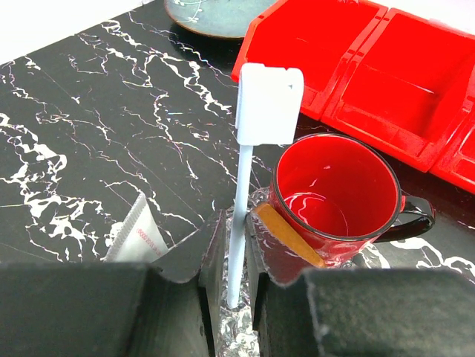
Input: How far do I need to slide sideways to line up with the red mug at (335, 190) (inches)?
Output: right: 3.5
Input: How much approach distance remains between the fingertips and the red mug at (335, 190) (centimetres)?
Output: 8.3
